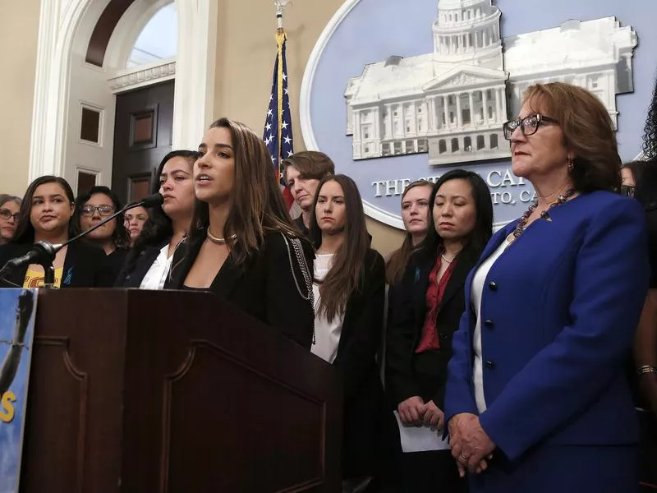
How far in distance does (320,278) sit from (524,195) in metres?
1.23

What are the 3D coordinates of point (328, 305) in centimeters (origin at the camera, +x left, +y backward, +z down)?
(0, -215, 20)

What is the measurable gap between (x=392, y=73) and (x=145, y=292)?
2829mm

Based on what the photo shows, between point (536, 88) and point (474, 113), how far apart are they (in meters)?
1.79

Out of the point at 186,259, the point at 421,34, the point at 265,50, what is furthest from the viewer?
the point at 265,50

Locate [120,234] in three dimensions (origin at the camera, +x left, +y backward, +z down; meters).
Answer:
(1.08, -3.22, -0.06)

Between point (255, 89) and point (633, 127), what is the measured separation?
2299 millimetres

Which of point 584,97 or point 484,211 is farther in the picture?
point 484,211

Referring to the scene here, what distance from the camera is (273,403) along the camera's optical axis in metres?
1.15

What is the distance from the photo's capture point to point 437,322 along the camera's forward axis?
197 centimetres

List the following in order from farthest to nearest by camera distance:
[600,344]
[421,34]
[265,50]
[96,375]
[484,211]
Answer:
[265,50] → [421,34] → [484,211] → [600,344] → [96,375]

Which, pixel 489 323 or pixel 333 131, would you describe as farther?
pixel 333 131

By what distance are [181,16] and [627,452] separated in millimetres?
4004

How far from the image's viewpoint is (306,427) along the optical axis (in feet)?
4.17

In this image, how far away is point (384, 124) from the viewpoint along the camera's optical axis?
136 inches

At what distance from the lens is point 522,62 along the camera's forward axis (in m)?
3.03

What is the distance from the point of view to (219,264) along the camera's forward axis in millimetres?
1579

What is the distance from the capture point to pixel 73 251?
258 centimetres

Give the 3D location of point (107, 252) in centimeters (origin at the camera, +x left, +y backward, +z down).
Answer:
(114, -319, 3)

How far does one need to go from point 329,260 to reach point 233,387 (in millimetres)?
1322

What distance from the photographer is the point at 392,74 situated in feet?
11.3

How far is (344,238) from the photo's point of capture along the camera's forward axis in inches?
91.0

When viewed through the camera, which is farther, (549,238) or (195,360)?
(549,238)
